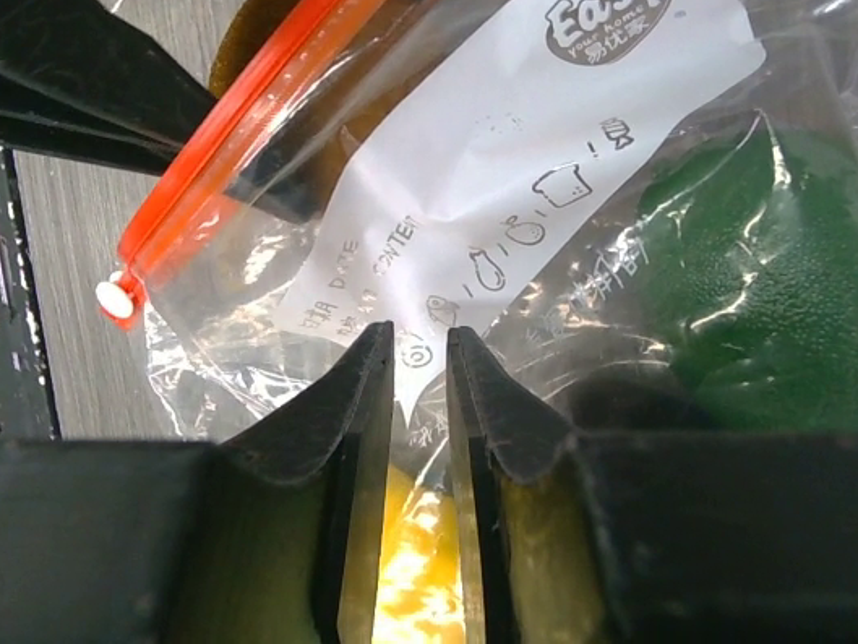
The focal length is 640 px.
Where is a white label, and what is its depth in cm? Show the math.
Pixel: (489, 166)
Edges: (439, 67), (587, 217)
Apparent size = sqrt((587 - 439)^2 + (217 - 67)^2) = 211 px
Actual size ≈ 4.2 cm
Depth = focal length * actual size / apparent size = 640 * 4.2 / 211 = 12.7 cm
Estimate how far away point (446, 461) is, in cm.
17.5
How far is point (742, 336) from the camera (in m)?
0.117
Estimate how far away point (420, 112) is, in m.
0.128
